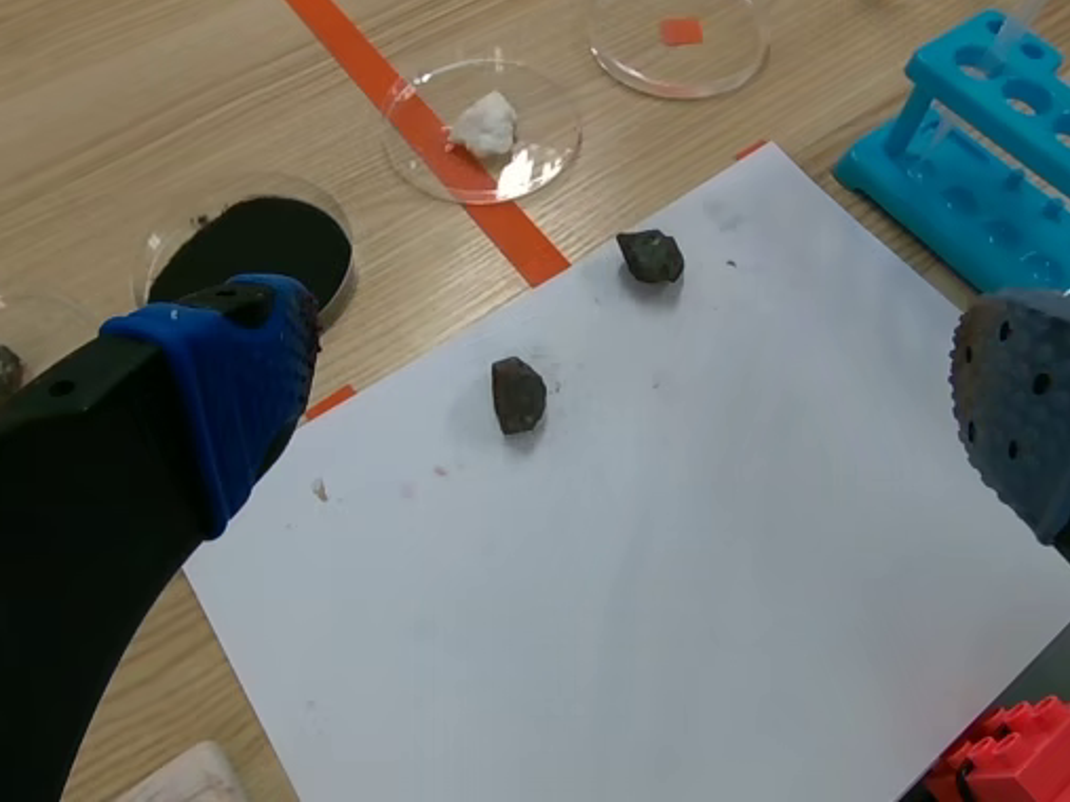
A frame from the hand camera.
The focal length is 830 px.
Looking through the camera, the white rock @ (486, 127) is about 36.9 centimetres away.
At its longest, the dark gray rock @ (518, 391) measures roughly 2.7 centimetres.
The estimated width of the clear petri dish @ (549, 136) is 9.1 centimetres.
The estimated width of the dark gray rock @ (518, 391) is 1.9 centimetres.
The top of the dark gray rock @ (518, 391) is 2.0 centimetres above the table.
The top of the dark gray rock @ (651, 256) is 1.9 centimetres above the table.
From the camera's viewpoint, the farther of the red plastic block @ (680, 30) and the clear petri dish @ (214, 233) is the red plastic block.
